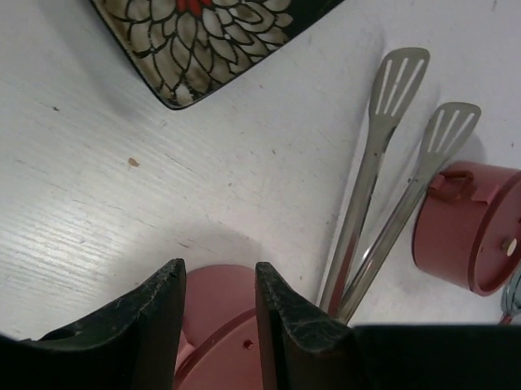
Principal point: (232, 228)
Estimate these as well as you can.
vector from the fingertips to the small handle, camera axes (x right, y down, z forward), in m?
=> (0.247, -0.057, 0.226)
Position of the lid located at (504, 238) w.r.t. the fingertips, camera axes x right, y down, z forward, in m.
=> (0.319, -0.004, 0.269)
